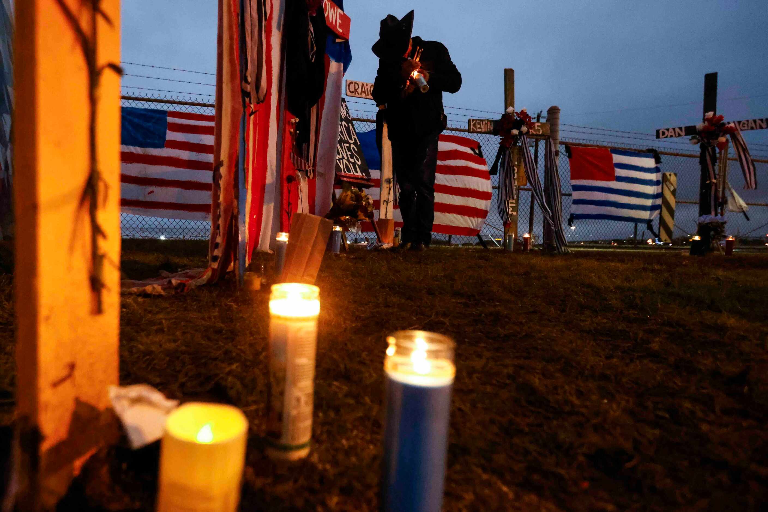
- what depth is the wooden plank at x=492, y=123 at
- It's 4.089 m away.
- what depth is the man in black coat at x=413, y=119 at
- It's 3.029 m away.
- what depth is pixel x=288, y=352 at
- It's 0.973 m away.
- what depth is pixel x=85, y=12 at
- It's 0.897 m away.
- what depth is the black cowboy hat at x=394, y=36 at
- It's 2.995 m away.
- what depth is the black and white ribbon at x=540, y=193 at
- It's 3.854 m away.
